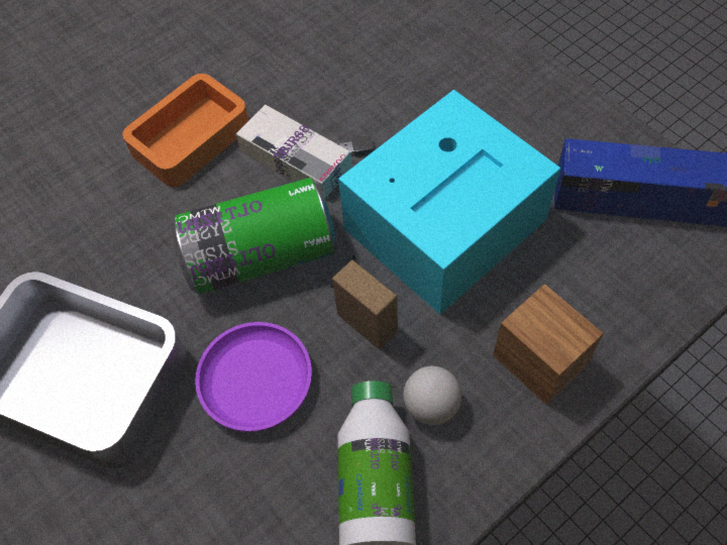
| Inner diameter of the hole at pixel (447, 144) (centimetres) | 1.5 |
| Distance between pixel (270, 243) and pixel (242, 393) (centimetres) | 11.7 |
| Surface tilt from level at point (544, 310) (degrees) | 0 |
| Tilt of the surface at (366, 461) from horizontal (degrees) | 12 |
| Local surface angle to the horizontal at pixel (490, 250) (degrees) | 90 |
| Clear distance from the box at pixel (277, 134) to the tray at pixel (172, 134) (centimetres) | 1.1 |
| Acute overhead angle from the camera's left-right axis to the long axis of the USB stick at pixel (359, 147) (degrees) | 10 |
